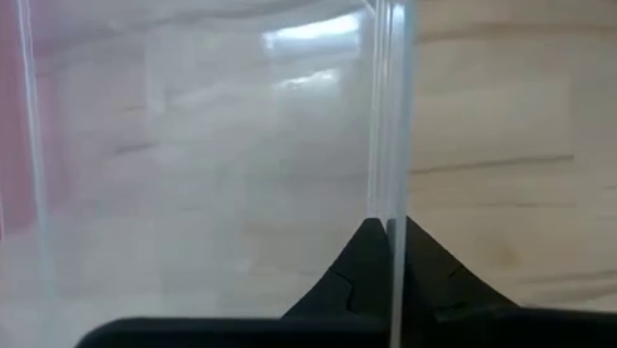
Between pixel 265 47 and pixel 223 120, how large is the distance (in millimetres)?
46

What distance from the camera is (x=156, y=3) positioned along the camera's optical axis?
230 millimetres

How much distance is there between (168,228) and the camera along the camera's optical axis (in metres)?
0.240

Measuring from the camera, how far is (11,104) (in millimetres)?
254

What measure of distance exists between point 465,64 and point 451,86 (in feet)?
0.041

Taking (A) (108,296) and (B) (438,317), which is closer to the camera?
(B) (438,317)

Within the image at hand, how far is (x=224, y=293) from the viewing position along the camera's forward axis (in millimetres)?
236

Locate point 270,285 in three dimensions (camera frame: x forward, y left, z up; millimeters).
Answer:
(230, 21, -62)

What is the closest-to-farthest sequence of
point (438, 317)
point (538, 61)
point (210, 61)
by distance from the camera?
point (438, 317) < point (538, 61) < point (210, 61)

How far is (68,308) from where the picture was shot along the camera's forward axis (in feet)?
0.847

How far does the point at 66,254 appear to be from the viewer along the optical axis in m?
0.256

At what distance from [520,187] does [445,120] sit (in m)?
0.051

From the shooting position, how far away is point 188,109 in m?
0.232

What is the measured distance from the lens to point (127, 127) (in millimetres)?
240

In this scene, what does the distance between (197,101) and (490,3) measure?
6.42 inches

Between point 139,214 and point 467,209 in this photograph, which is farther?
point 139,214

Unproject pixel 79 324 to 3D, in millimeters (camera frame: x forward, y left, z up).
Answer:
(258, 138, -91)

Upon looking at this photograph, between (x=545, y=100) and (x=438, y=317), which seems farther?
(x=545, y=100)

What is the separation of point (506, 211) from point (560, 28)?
94 mm

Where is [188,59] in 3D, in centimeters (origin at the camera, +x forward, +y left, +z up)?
(23.0, 6.6, 6.3)

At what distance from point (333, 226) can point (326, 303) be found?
0.524 feet

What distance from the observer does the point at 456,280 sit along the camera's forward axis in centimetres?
6.8

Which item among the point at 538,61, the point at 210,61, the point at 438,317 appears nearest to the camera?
the point at 438,317
